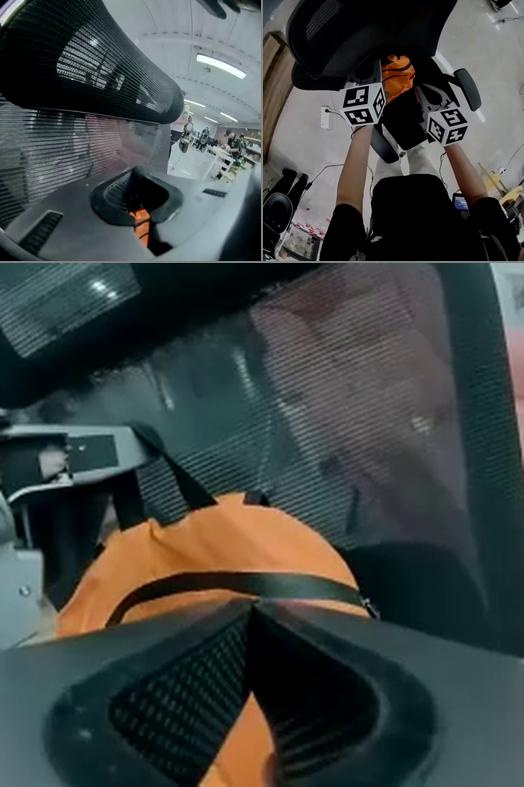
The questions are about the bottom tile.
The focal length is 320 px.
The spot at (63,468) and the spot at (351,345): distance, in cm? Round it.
23 cm.
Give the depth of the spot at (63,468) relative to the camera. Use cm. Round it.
14 cm.
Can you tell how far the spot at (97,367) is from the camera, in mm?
246 mm.
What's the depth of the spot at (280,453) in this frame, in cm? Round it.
28 cm.
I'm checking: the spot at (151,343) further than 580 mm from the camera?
Nope.
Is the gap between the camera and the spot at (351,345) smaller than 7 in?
Nope.
